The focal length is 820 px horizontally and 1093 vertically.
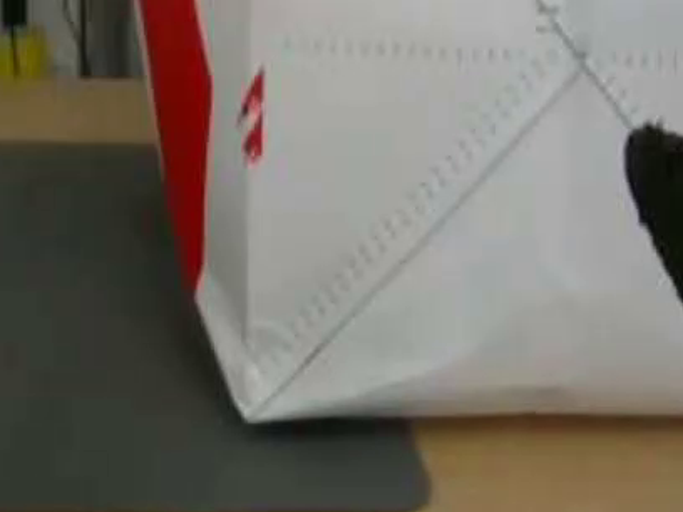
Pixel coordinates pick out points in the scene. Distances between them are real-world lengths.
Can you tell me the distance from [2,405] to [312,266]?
0.122 m

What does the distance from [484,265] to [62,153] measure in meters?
0.388

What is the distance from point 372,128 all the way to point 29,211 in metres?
0.277

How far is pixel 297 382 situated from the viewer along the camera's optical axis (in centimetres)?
27.6

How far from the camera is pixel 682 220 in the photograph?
11.8cm

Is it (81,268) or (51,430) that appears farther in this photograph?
(81,268)

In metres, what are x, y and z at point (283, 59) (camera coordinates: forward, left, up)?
(0.255, 0.019, 0.047)

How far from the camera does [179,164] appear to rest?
29.1 cm

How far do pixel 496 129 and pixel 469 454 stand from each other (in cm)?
8.3

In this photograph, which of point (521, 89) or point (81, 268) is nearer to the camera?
point (521, 89)

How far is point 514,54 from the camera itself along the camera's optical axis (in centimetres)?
26.5

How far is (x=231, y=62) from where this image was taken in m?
0.260

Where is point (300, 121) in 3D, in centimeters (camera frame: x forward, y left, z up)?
(25.9, 1.4, 3.2)

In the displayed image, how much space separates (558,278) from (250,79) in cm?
11.3

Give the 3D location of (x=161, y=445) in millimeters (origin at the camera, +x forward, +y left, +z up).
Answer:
(276, 62, -49)

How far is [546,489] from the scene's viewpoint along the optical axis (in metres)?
0.279

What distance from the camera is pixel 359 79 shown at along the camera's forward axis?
25.9 cm

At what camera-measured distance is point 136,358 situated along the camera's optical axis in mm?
321

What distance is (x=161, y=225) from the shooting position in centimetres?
45.3

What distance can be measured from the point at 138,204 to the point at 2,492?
0.244 m
